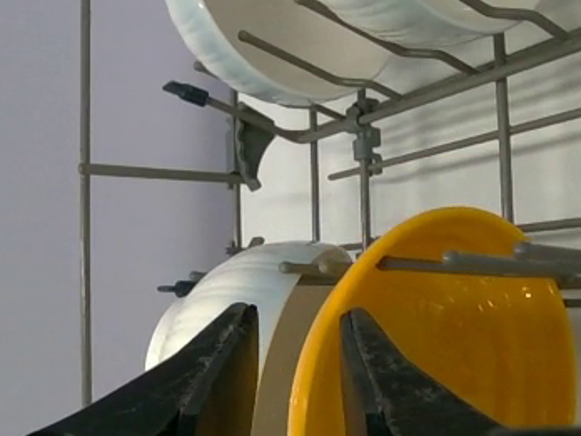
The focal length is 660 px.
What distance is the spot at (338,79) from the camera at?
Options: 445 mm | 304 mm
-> 304 mm
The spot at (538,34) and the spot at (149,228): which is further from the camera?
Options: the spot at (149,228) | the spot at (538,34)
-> the spot at (149,228)
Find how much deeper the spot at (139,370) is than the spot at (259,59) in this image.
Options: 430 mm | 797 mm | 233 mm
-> 233 mm
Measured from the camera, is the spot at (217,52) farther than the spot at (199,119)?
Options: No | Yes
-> No
